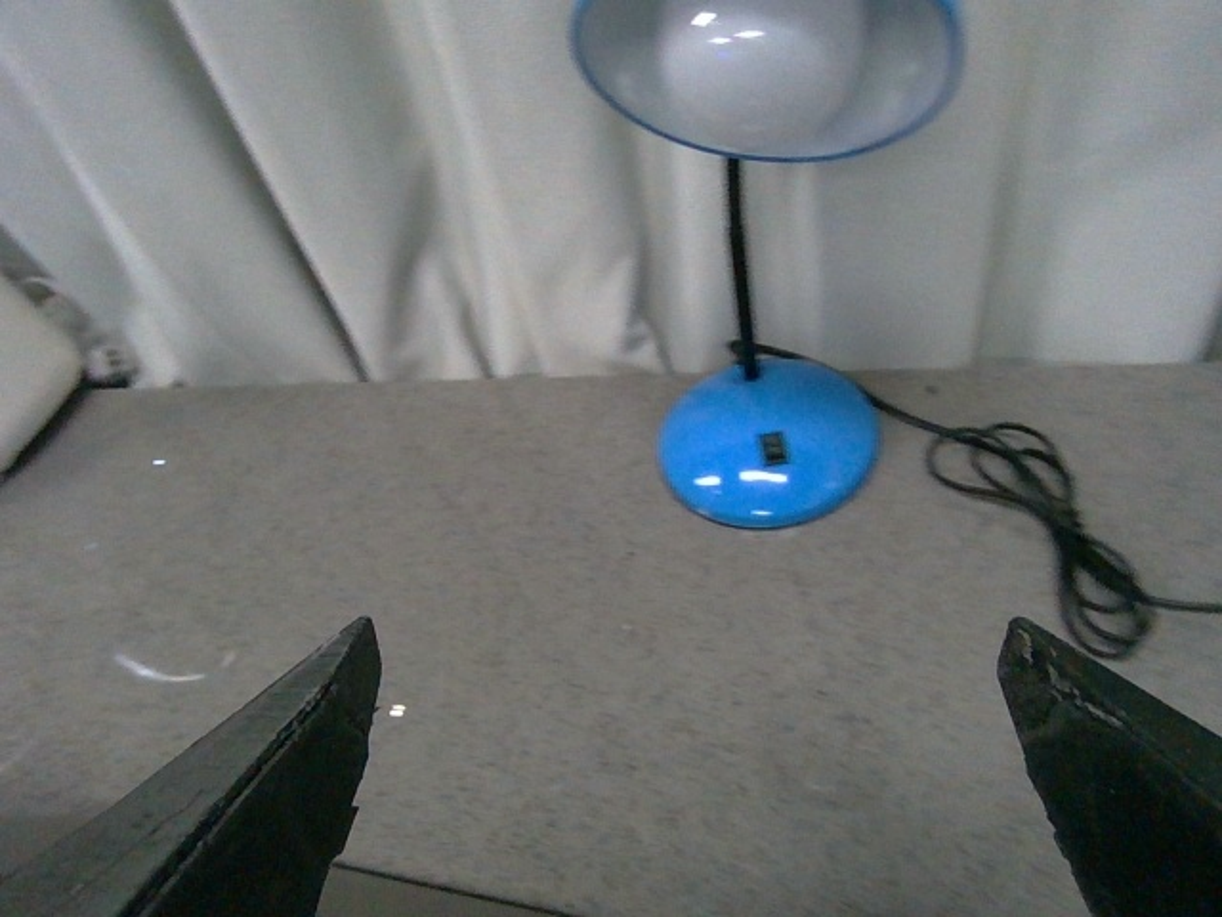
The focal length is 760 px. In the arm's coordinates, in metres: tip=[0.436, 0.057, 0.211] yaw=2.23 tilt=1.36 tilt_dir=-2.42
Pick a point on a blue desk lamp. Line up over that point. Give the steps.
Blue desk lamp: at (770, 444)
Going straight down, the gripper lands: below the image
Error right in the image: about 0.028 m
Error up in the image: about 0.282 m
Image right, in the arm's axes = (cos(yaw), sin(yaw)) = (cos(2.23), sin(2.23)) = (-0.612, 0.790)
Image up, in the arm's axes = (-sin(yaw), cos(yaw)) = (-0.790, -0.612)
Move = error right * image right + error up * image up = 0.028 * (-0.612, 0.790) + 0.282 * (-0.790, -0.612) = (-0.240, -0.150) m
Goal = tip + move = (0.436, 0.057) + (-0.240, -0.150) = (0.196, -0.093) m
Length of the move = sqrt((-0.240)^2 + (-0.150)^2) = 0.283 m
Already lined up (within 0.02 m)? 0.283 >= 0.02, so no
